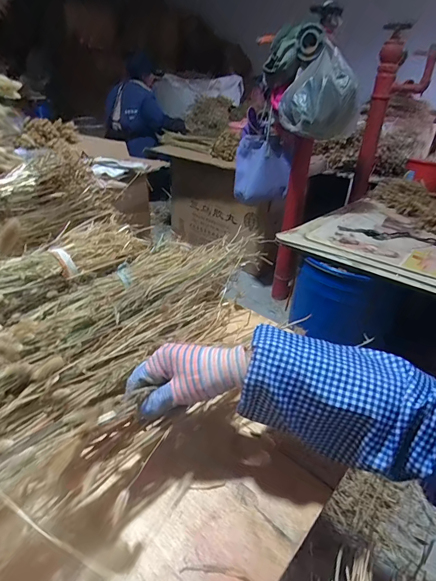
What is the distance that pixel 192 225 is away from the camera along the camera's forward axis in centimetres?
231.0

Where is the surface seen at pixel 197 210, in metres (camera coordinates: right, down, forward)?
(-0.124, -0.490, 2.238)

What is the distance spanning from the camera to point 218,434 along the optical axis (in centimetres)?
47.1

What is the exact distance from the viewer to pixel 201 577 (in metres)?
0.338

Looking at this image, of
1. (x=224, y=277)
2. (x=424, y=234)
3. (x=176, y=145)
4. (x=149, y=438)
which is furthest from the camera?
(x=176, y=145)

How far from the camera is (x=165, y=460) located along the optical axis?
0.434m

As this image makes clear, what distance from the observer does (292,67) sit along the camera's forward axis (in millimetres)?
1358

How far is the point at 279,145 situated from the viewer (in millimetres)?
1573

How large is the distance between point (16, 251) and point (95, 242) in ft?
0.625

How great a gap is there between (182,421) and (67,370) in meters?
0.165

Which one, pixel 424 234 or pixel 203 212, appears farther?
pixel 203 212

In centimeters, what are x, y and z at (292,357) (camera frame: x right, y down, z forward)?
(7.4, 6.6, 36.2)

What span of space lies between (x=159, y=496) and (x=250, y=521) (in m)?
0.102

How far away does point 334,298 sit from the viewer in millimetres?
1129

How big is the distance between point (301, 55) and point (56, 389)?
55.75 inches

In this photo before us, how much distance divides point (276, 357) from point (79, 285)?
41.8 cm

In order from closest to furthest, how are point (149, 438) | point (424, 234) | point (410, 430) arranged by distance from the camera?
point (410, 430) < point (149, 438) < point (424, 234)

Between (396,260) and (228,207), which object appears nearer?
(396,260)

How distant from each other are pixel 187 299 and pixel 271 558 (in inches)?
15.66

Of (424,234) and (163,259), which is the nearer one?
(163,259)

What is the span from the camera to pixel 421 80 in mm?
1556

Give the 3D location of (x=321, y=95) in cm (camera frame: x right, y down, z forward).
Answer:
(35.4, -66.6, 124.2)

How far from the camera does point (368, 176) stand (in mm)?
2180
